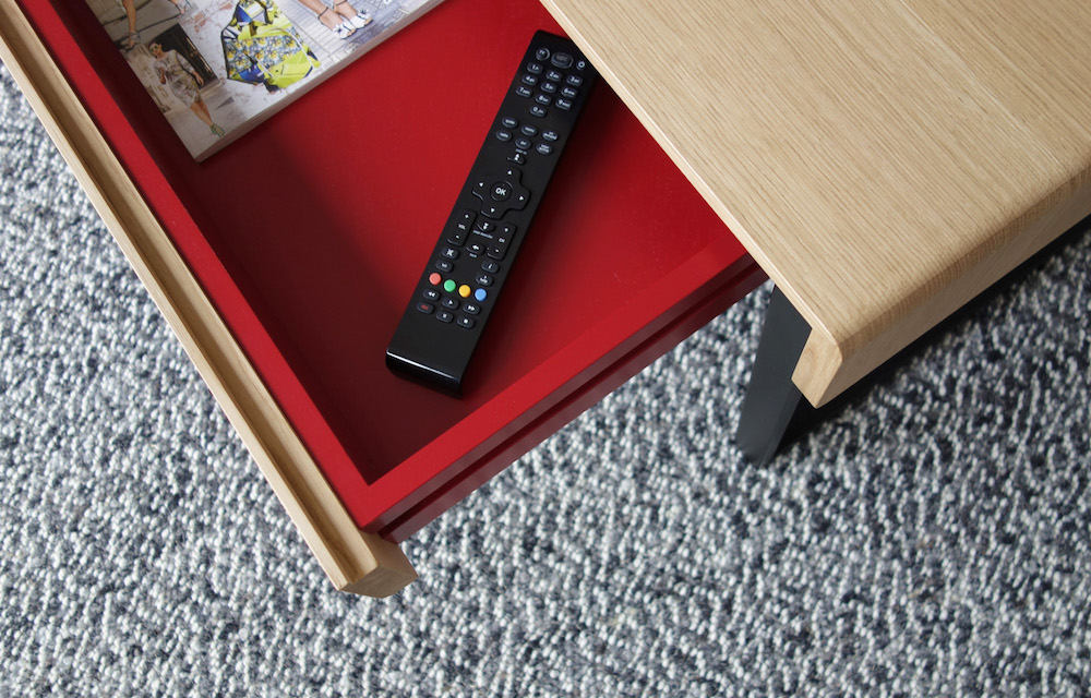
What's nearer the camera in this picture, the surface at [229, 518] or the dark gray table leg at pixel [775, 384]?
The dark gray table leg at pixel [775, 384]

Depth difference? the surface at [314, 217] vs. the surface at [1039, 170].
21.2 cm

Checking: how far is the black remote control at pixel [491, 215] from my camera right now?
86.3 cm

